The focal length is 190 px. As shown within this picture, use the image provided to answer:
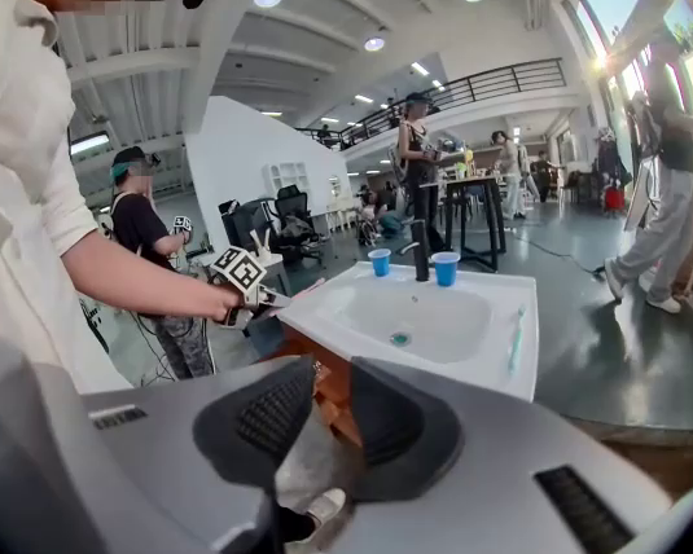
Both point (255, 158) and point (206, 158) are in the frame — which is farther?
point (255, 158)

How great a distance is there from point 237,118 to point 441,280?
4.416 metres

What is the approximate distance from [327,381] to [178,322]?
833mm

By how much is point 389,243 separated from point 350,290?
2.307 metres

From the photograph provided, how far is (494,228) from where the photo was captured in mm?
1300

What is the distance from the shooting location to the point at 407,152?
60.06 inches

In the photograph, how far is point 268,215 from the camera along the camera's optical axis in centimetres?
259.1

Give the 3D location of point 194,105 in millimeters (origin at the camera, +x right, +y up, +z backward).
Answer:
(-1774, 1998, -1415)

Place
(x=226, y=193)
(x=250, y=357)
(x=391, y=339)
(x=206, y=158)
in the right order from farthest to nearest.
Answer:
(x=226, y=193), (x=206, y=158), (x=250, y=357), (x=391, y=339)

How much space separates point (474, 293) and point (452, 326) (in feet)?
0.322

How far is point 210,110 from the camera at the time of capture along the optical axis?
2290 mm

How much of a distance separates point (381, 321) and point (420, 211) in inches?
56.61

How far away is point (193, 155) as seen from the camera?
2.089m

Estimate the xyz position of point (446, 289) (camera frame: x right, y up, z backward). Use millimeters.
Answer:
(264, -35, -493)

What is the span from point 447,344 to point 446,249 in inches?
56.19

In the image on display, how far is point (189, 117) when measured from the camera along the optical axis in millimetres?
1592

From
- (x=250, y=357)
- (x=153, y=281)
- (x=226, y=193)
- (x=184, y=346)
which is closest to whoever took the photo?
(x=153, y=281)

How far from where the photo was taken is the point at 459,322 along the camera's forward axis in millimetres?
435

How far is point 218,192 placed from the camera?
2.679m

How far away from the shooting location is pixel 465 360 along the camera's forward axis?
0.928 ft

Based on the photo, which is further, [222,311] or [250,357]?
[250,357]

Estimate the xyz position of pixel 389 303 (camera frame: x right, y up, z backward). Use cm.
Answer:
(12.9, -8.1, -58.7)

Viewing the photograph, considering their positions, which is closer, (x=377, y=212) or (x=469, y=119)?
(x=377, y=212)
